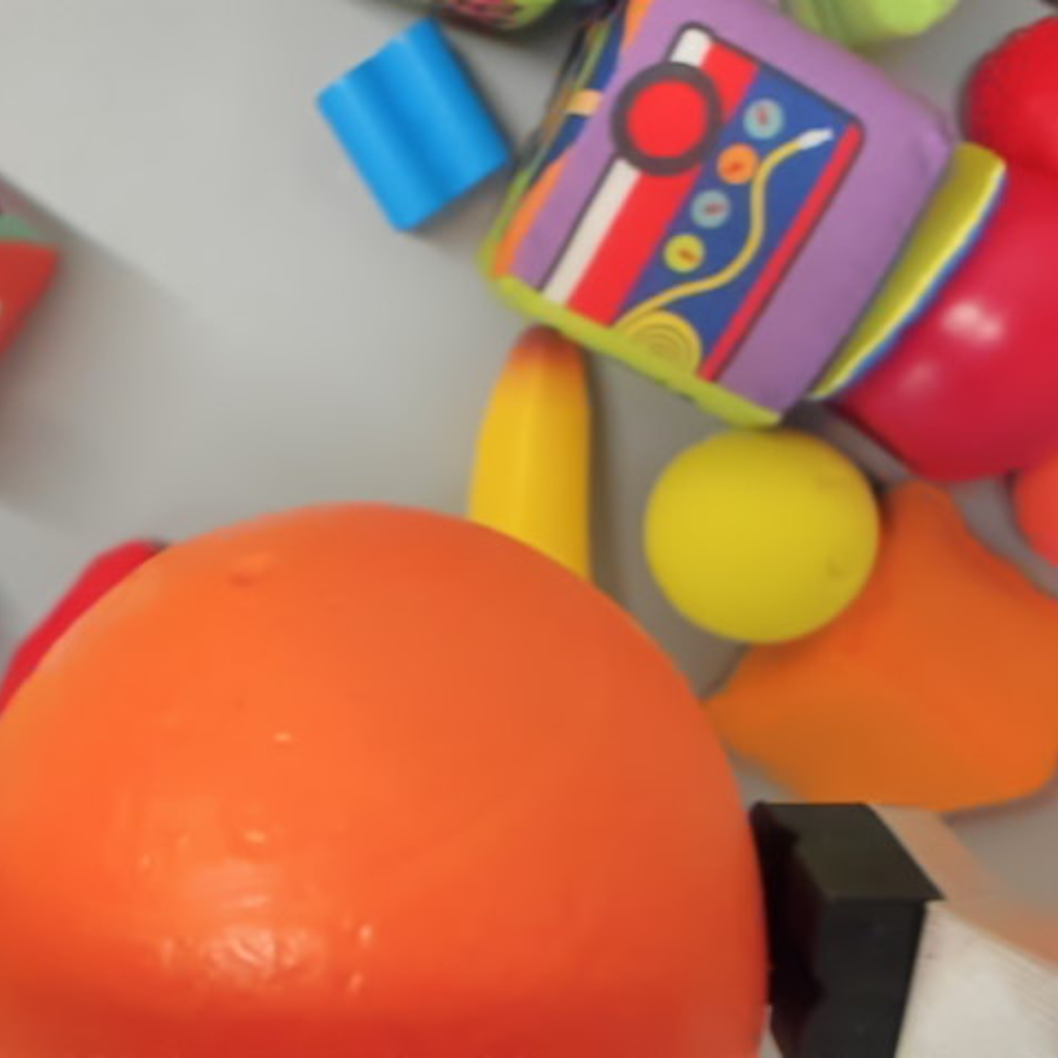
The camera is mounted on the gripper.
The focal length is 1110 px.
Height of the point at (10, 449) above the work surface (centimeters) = 0
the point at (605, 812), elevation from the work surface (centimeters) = 27
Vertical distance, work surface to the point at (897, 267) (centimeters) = 7
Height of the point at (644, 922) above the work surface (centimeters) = 27
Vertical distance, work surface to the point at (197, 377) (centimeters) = 0
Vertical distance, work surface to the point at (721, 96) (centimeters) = 8
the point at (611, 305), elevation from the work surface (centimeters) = 8
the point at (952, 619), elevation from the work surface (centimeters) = 4
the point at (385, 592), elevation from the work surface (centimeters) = 25
